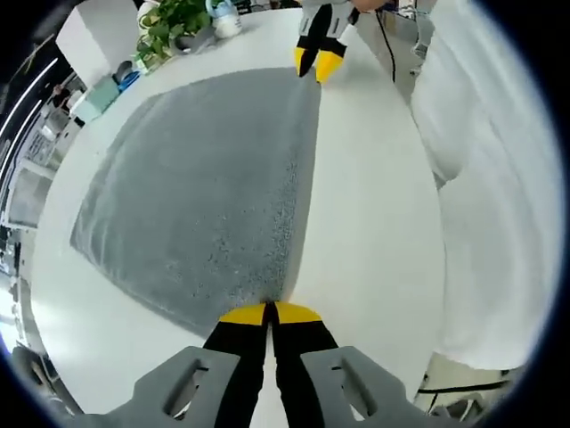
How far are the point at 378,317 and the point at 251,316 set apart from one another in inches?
3.51

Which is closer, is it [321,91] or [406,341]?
[406,341]

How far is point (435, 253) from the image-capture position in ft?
0.37

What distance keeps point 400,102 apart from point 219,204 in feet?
0.86

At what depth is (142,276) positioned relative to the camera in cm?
13.8

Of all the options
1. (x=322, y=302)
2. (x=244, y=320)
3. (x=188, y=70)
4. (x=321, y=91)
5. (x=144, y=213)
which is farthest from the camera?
(x=188, y=70)

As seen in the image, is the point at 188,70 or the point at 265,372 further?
the point at 188,70

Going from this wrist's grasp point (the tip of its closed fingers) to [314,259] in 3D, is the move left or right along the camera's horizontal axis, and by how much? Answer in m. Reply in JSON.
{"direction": "right", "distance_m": 0.029}

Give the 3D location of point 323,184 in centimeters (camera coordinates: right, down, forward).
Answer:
(3.8, -2.6, 14.9)

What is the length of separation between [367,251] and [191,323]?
0.477 ft

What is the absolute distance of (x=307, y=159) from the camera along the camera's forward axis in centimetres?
16.0

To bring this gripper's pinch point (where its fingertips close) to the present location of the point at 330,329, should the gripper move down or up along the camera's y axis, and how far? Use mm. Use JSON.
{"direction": "down", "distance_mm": 27}

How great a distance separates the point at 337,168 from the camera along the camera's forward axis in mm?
153

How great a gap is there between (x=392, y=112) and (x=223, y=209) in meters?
0.22

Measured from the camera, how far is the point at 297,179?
0.502ft

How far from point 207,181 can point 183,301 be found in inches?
4.23

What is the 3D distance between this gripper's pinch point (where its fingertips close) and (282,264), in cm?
1.9

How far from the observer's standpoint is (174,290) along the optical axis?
131 mm

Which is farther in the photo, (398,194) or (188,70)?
(188,70)

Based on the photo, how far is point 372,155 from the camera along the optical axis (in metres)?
0.15

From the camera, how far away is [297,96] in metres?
0.20

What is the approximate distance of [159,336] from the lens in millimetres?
118

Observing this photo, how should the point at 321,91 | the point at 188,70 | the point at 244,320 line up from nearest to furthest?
the point at 244,320, the point at 321,91, the point at 188,70

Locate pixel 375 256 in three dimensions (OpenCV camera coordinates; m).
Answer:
(0.072, 0.029, 0.123)

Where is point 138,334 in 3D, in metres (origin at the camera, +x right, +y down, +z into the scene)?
(-0.136, 0.116, 0.119)

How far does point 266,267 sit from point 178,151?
0.16m

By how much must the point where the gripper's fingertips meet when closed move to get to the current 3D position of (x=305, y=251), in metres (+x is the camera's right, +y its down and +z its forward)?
(0.022, -0.026, 0.008)
